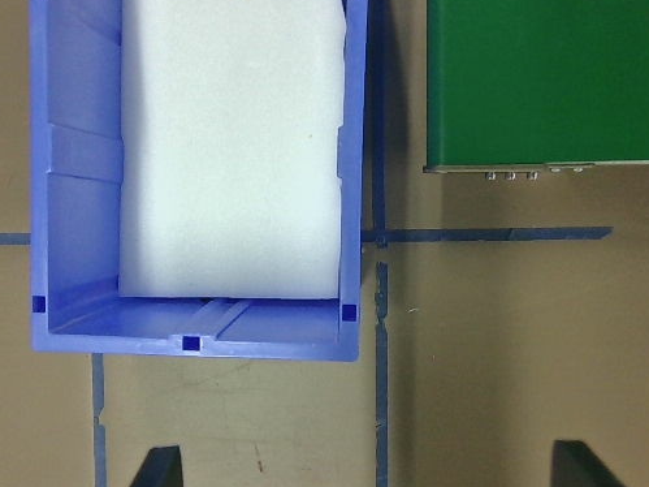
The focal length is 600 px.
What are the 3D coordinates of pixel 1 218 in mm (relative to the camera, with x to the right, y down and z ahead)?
(-276, -22, 511)

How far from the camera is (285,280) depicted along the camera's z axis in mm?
465

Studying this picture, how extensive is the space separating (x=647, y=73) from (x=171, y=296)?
0.377 meters

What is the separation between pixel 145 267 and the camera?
0.469 metres

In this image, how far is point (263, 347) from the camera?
362 millimetres

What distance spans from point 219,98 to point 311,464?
310 millimetres

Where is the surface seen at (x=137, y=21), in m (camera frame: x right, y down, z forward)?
(-0.144, -0.171, 0.461)

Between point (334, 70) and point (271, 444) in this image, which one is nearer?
point (334, 70)

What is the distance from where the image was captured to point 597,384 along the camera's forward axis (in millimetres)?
491

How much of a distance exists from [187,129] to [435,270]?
22.6cm

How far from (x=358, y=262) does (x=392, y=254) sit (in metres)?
0.137

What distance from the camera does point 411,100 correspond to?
0.485m

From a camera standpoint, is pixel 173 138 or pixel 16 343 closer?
pixel 173 138

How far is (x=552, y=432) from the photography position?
496 mm

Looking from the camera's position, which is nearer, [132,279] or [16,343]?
[132,279]

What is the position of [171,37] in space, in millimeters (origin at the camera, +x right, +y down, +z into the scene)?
(-118, -159, 461)

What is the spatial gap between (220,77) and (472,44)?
0.617 feet

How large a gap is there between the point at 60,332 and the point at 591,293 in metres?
0.396

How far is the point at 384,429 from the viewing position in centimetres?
50.4

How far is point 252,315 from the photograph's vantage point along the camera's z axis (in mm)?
430

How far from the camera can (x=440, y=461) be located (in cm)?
50.3
